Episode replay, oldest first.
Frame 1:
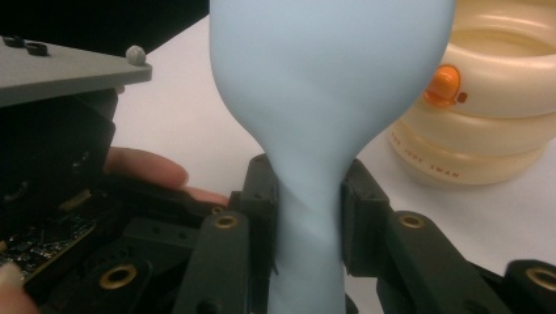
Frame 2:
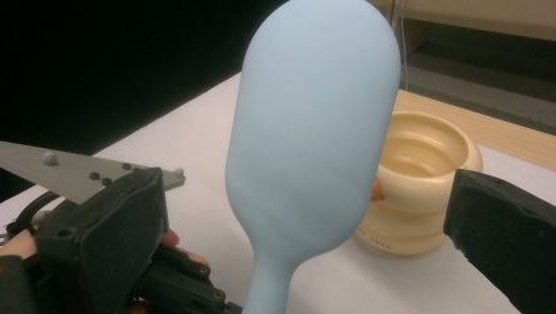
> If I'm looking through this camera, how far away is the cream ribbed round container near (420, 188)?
20cm
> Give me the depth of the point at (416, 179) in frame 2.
20cm
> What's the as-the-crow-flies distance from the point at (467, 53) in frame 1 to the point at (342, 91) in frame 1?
10cm
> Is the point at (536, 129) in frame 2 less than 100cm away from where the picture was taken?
no
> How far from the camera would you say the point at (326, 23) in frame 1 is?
7cm
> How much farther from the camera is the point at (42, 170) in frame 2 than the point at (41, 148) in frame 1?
4cm
